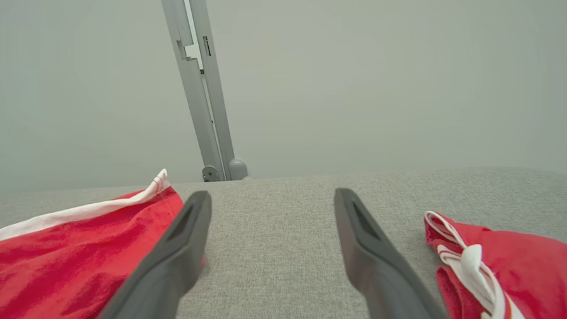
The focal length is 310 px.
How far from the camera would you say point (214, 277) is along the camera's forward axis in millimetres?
231

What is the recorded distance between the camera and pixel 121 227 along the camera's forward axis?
0.27 metres

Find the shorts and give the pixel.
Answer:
(14, 276)

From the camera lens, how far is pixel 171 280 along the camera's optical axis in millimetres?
70

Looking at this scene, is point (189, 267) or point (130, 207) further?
point (130, 207)

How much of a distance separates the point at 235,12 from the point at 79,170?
0.52 m

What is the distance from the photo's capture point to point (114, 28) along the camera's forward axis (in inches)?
22.39

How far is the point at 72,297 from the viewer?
0.19 metres

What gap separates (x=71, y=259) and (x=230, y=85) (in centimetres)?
45.6

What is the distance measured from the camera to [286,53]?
0.58 m

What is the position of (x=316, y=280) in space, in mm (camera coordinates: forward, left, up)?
(224, -24, -87)

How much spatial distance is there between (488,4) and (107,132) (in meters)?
0.76

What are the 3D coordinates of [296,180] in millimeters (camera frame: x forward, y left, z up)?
(378, -15, -26)

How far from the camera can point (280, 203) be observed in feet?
1.06

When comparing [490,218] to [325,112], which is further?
[325,112]

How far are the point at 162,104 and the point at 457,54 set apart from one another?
55.7 centimetres

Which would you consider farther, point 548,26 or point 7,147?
point 7,147

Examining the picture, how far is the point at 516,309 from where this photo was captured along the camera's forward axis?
0.15 meters
